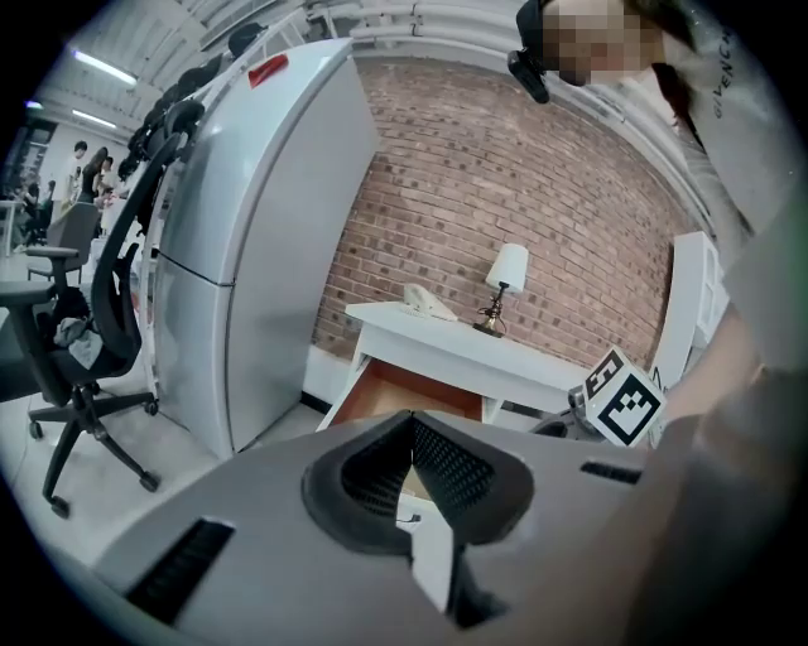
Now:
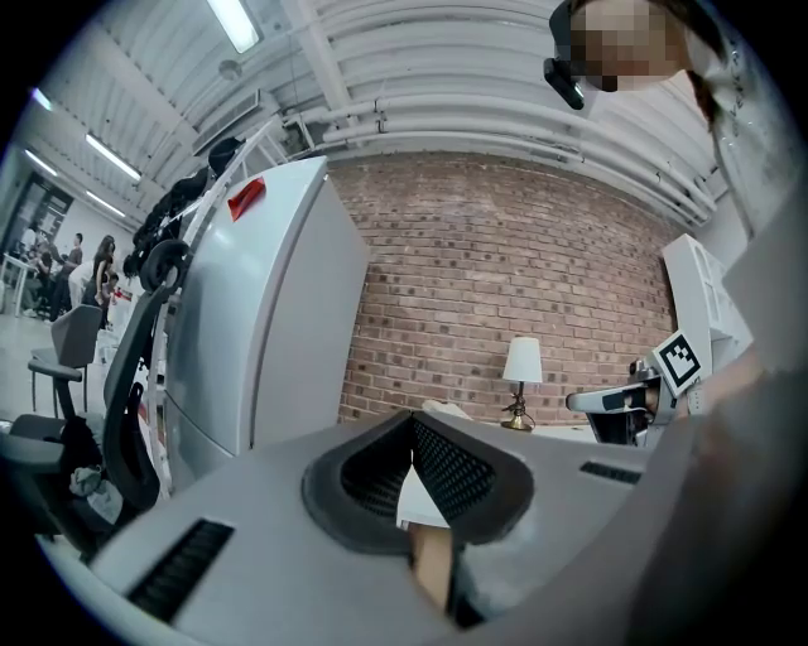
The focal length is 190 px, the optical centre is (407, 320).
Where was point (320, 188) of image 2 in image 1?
[341, 63]
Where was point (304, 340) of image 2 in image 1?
[301, 196]
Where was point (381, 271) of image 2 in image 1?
[388, 162]
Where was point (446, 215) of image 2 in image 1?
[466, 122]
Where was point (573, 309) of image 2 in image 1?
[571, 244]
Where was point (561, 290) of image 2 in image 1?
[563, 223]
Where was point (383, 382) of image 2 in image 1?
[371, 267]
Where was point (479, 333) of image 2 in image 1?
[472, 237]
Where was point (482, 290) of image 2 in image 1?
[486, 198]
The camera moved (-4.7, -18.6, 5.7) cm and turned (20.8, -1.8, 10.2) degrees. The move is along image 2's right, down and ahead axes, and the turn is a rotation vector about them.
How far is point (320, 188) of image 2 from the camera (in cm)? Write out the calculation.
In image 1: (341, 63)
Lens distortion: too large to triangulate
Estimated depth ≈ 47.9 cm
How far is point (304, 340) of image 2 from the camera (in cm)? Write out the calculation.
In image 1: (301, 196)
Lens distortion: too large to triangulate
Estimated depth ≈ 54.0 cm
